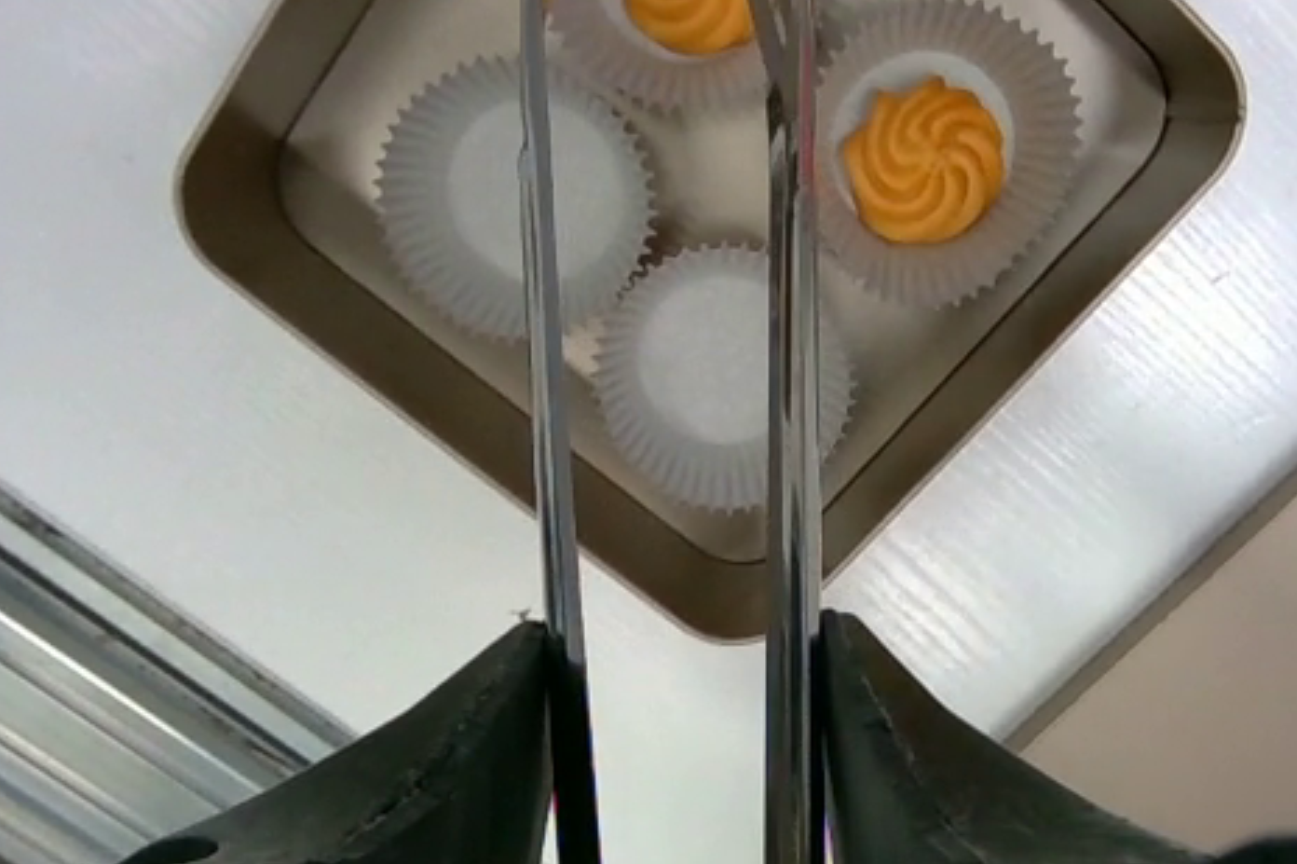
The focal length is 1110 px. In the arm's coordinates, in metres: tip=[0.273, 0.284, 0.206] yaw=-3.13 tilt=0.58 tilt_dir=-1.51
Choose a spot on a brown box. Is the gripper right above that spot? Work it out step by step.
Brown box: at (278, 155)
Going straight down, the gripper lands at: (728, 390)
Offset right in the image ≈ -0.123 m
Offset up in the image ≈ 0.065 m
Image right, in the arm's axes = (cos(yaw), sin(yaw)) = (cos(-3.13), sin(-3.13)) = (-1.000, -0.012)
Image up, in the arm's axes = (-sin(yaw), cos(yaw)) = (0.012, -1.000)
Move = offset right × image right + offset up × image up = -0.123 × (-1.000, -0.012) + 0.065 × (0.012, -1.000) = (0.124, -0.064) m
Goal = tip + move = (0.273, 0.284) + (0.124, -0.064) = (0.397, 0.220) m
Distance to move = √(0.124² + (-0.064)²) = 0.140 m
Lined up (within 0.02 m)? 0.140 ≥ 0.02, so no
